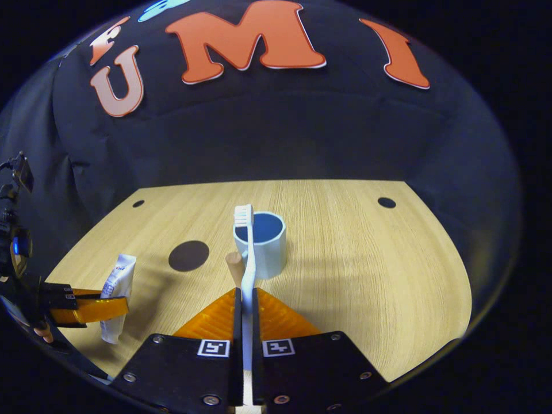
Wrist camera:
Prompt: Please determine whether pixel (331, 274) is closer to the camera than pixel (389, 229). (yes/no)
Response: Yes.

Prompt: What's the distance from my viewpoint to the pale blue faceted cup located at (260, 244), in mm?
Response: The photo places the pale blue faceted cup located at (260, 244) at a depth of 237 millimetres.

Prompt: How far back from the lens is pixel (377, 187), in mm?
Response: Measured from the camera, pixel (377, 187) is 543 millimetres away.

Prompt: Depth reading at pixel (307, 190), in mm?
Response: Relative to the camera, pixel (307, 190) sits at a depth of 555 millimetres.

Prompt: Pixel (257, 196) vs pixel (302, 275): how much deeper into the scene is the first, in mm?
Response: The distance from the camera to pixel (257, 196) minus the distance to pixel (302, 275) comes out to 246 millimetres.

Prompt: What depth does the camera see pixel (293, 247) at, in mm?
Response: In camera coordinates, pixel (293, 247) has a depth of 367 millimetres.

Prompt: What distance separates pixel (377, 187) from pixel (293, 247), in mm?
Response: The real-world distance between pixel (377, 187) and pixel (293, 247) is approximately 379 millimetres.

